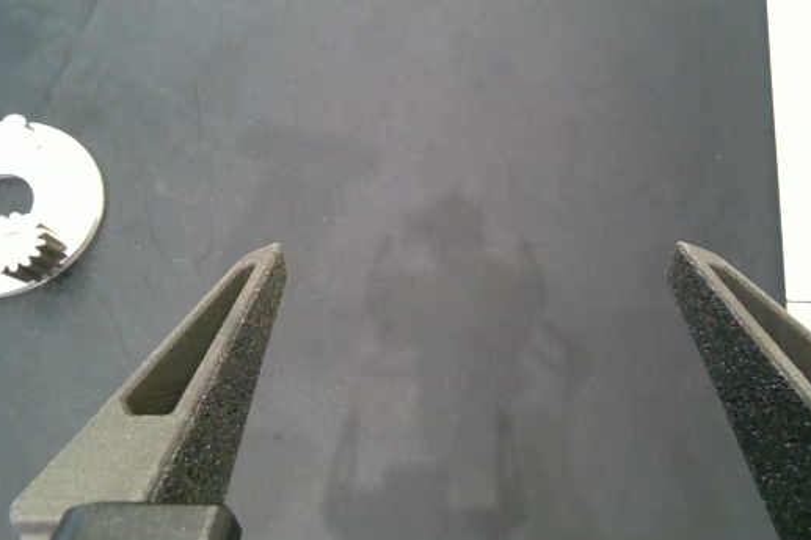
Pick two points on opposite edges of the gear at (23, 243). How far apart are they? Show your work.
True span ≈ 3.8 cm
Edges: (5, 274), (37, 223)
Span in pixels = √((37 - 5)² + (274 - 223)²) = 60 px
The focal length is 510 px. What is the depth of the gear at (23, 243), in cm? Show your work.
Depth = focal length · true span / span in pixels = 510 · 3.8 / 60 = 32.3 cm
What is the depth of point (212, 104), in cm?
40.8
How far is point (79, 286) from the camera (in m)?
0.360
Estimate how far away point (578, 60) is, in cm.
44.3
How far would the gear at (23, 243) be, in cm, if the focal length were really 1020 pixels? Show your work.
Depth = focal length · true span / span in pixels = 1020 · 3.8 / 60 = 64.6 cm
